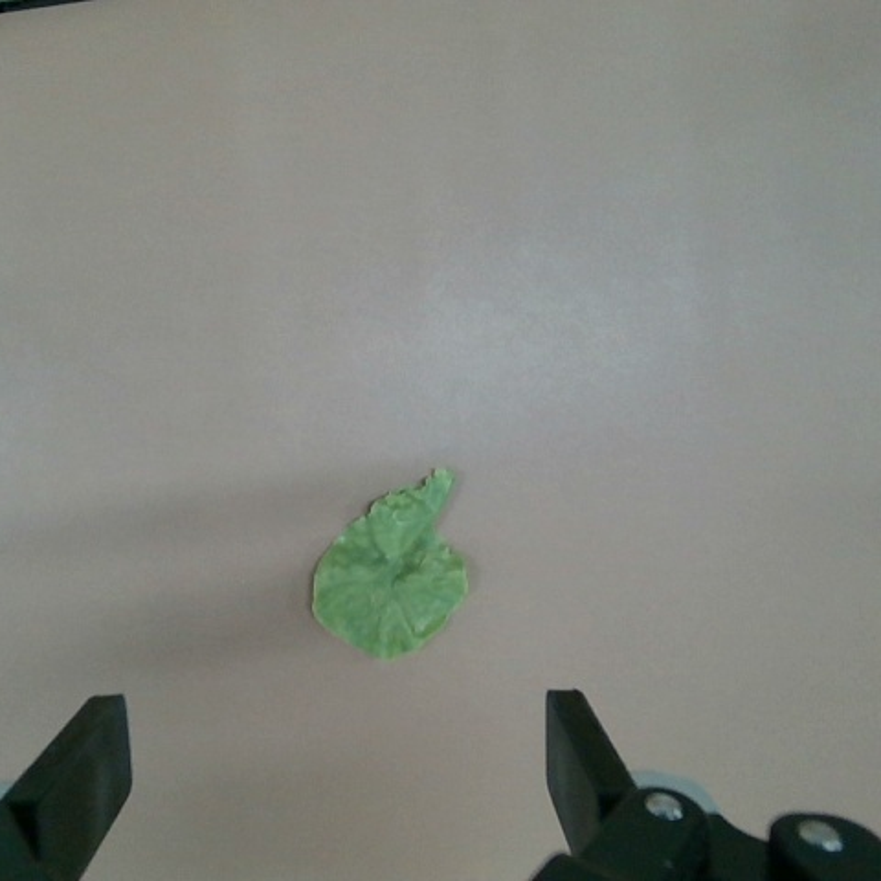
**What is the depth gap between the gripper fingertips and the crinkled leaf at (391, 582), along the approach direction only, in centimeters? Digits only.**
36.1

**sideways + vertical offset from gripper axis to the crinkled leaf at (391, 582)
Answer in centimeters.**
right: 1.8, down: 8.7

